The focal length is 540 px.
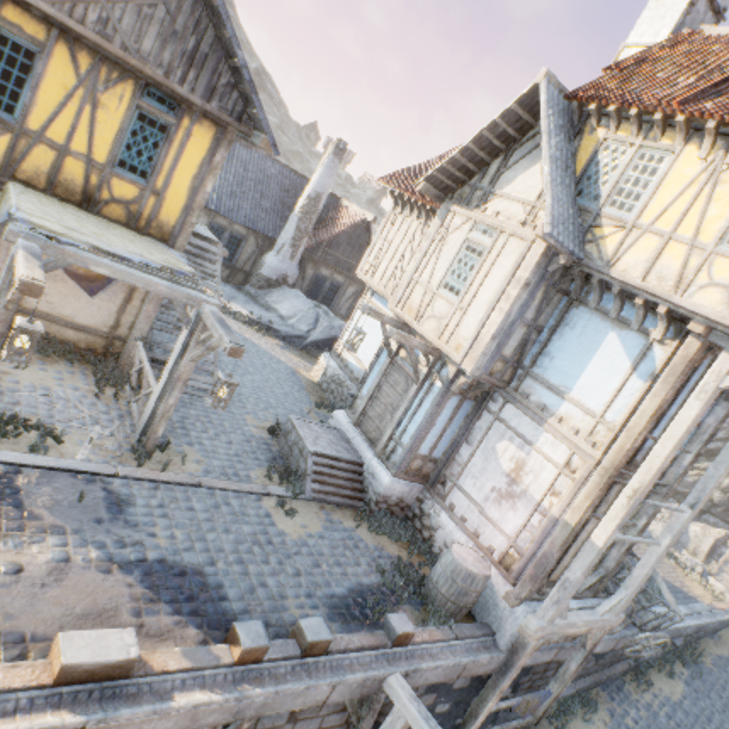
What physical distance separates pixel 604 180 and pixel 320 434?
8289 millimetres

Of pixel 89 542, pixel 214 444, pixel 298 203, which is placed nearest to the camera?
pixel 89 542

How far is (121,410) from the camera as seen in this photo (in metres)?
11.3

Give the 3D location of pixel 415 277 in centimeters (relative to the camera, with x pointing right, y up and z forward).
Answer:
(132, 216, 1368)

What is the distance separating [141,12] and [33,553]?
905 cm

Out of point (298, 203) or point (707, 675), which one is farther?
point (298, 203)

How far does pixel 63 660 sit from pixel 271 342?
52.5ft

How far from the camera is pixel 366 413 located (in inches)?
546

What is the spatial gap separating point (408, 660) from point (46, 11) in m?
12.0

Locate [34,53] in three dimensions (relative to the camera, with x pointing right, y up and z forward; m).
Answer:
(-5.56, 5.28, 9.94)

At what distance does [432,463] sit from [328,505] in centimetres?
261

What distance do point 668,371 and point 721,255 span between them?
2021 mm

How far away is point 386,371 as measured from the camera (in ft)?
45.0

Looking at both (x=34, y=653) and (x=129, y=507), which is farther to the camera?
(x=129, y=507)

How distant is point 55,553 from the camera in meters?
7.27

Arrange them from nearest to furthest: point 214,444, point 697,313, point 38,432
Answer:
1. point 697,313
2. point 38,432
3. point 214,444

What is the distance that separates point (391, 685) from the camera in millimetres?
7710

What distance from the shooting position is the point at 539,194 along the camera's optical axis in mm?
11307

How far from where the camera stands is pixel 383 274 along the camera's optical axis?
17221 mm

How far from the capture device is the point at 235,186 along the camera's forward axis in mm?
24018

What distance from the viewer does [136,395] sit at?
12.2 metres

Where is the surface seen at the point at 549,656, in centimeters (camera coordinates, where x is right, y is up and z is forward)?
(388, -612, 1088)

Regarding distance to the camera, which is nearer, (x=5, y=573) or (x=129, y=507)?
(x=5, y=573)
